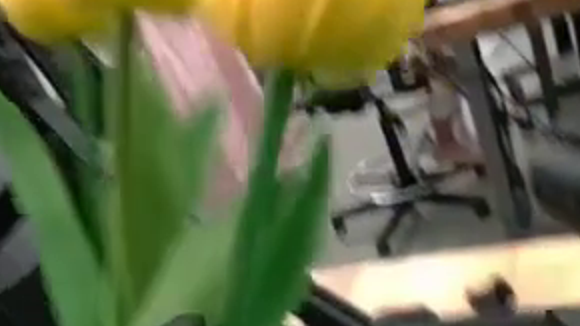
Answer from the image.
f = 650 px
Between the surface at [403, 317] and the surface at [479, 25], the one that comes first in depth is the surface at [403, 317].
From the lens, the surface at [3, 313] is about 68.6 cm away.
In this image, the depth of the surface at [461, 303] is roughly 48.5 cm.
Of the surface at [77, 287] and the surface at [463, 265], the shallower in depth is the surface at [77, 287].
